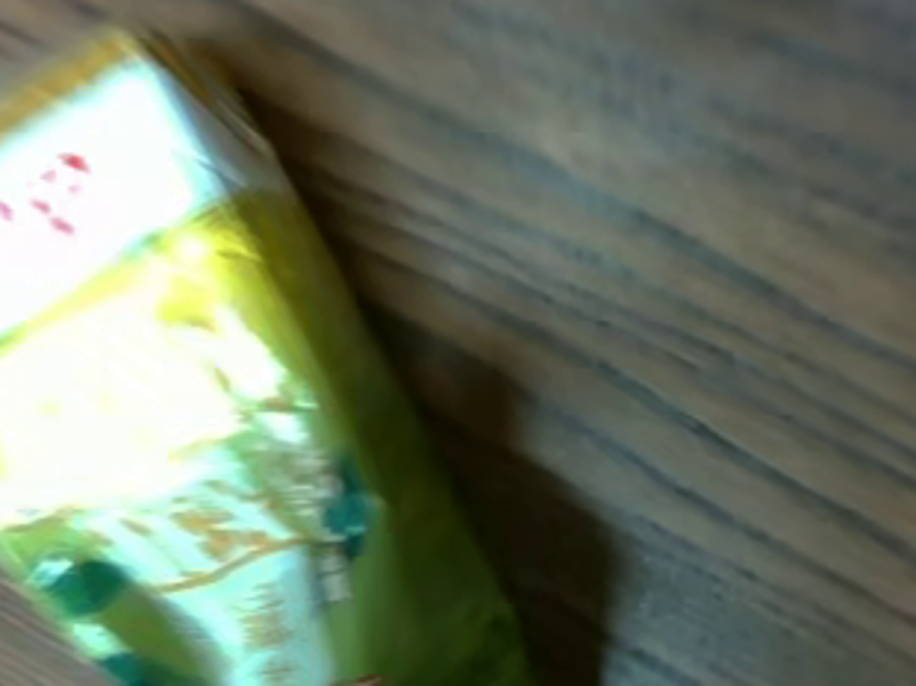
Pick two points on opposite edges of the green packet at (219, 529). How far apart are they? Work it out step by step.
Real span ≈ 5.3 cm
Edge pixels: (60, 621), (413, 419)
Span in pixels = √((413 − 60)² + (621 − 419)²) = 407 px
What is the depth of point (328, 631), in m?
0.115
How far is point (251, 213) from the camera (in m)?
0.107
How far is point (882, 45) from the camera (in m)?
0.115
